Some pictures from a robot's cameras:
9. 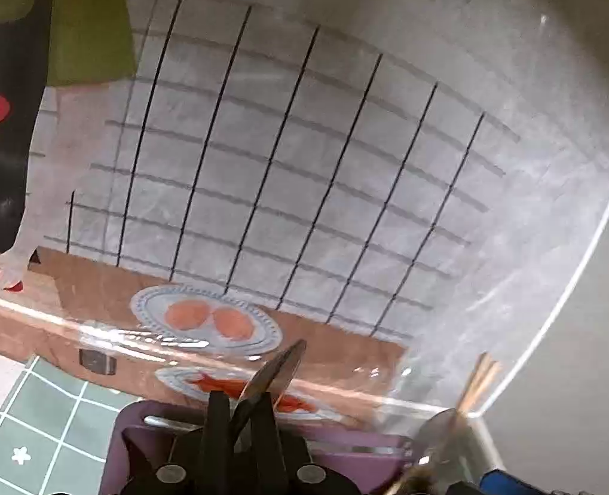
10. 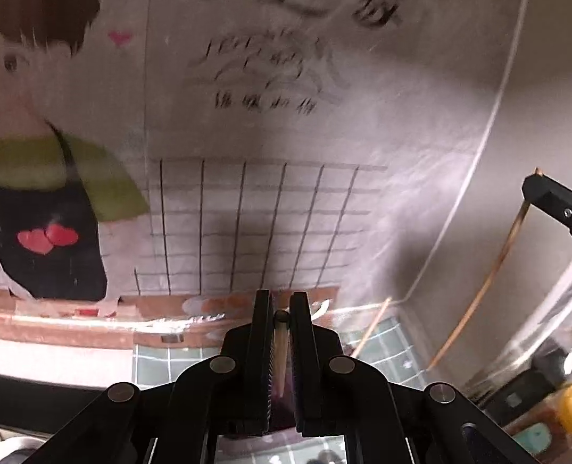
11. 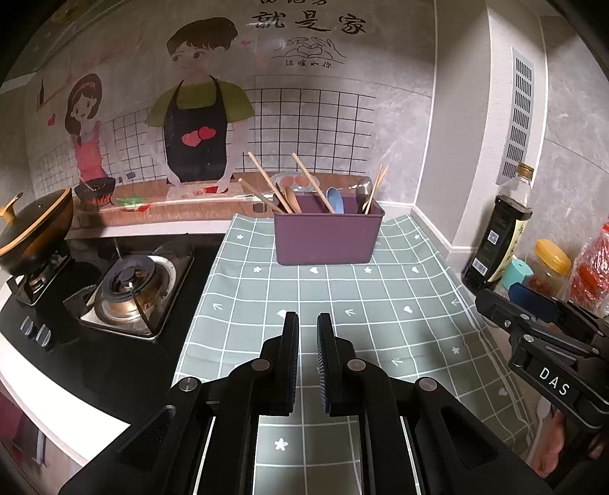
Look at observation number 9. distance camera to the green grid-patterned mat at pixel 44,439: 19.0 centimetres
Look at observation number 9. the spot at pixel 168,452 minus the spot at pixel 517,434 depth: -14.4 centimetres
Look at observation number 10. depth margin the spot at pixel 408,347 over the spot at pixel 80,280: 14.9 centimetres
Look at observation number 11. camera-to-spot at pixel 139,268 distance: 33.9 centimetres
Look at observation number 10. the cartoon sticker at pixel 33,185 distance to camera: 26.2 centimetres
